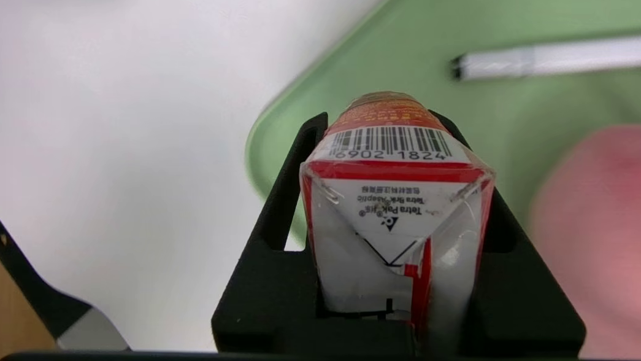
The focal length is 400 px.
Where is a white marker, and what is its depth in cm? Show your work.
Position in the image: (587, 58)
Edge pixels: (589, 39), (592, 71)
Size in the image = sqrt((592 - 589)^2 + (71 - 39)^2) = 32 px
Real size: about 1.6 cm
Depth = focal length * real size / size in the image = 400 * 1.6 / 32 = 20.0 cm
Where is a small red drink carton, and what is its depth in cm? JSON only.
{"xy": [395, 191], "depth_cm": 6.2}
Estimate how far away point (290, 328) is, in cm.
6.2
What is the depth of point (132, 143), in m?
0.261
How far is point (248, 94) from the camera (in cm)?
24.7
